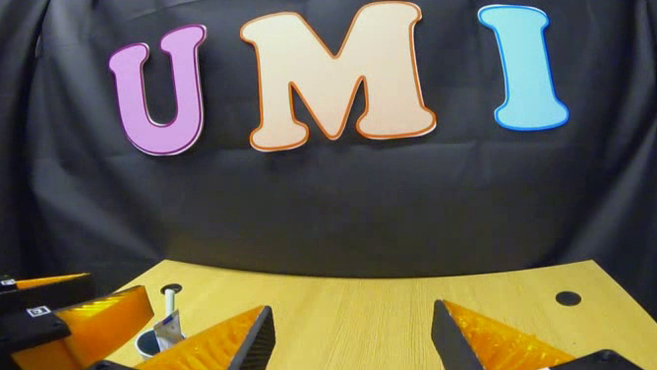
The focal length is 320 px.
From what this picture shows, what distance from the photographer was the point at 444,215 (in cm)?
59.2

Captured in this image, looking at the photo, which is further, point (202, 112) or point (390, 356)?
point (202, 112)

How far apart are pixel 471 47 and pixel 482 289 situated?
1.854 ft

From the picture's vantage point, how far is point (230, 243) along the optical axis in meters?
0.71

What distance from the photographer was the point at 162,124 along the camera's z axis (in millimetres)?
665

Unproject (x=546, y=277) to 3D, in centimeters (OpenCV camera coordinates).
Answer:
(49.5, 25.0, 56.8)

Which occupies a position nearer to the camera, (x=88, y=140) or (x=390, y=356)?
(x=390, y=356)

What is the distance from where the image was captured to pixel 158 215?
75.2cm

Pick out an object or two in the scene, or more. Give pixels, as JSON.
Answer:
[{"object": "cup", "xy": [150, 344]}]

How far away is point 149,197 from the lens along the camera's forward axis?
0.74 metres

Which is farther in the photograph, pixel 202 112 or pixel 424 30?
pixel 202 112

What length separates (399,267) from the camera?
2.140 feet

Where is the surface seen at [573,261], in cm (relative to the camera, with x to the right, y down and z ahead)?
(61.4, 22.8, 59.6)

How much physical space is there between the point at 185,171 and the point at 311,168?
302 mm

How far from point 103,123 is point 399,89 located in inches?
28.60

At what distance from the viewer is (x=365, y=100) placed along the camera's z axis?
560 millimetres

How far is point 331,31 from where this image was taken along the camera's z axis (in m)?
0.53

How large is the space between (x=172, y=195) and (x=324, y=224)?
0.38 metres
